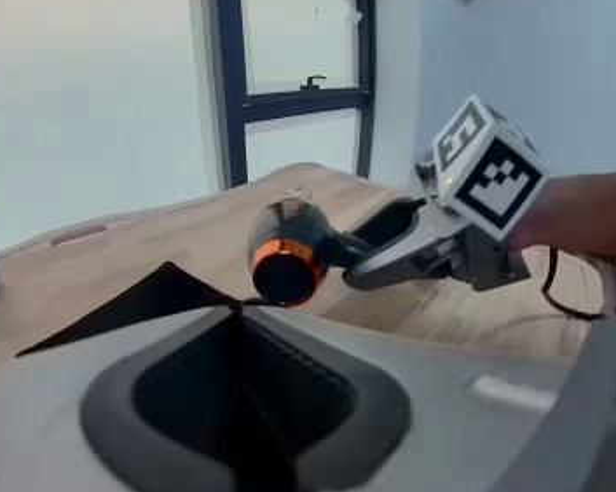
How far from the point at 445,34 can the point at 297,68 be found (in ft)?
3.270

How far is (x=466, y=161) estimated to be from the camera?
170mm

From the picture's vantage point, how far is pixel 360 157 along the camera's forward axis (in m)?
1.563

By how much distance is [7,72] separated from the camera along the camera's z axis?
0.300 metres

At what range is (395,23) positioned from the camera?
104.0 centimetres

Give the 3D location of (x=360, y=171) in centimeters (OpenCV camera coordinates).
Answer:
(33.5, -44.5, 161.8)

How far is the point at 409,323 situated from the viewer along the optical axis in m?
0.333

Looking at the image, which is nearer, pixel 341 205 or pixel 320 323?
pixel 320 323

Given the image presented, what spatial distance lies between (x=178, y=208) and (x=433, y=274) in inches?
19.39

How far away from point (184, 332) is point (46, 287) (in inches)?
16.07

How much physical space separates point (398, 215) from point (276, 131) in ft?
2.956

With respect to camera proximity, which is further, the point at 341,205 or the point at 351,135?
the point at 351,135

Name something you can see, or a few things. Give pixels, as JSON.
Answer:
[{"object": "black hair dryer", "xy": [290, 250]}]

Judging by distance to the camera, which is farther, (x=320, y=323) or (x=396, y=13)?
(x=396, y=13)

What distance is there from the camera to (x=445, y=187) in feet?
0.605

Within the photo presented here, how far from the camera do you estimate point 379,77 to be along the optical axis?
125.4 cm

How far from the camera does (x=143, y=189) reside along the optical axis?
78.1cm

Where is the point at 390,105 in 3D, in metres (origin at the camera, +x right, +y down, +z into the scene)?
(0.473, -0.719, 1.299)
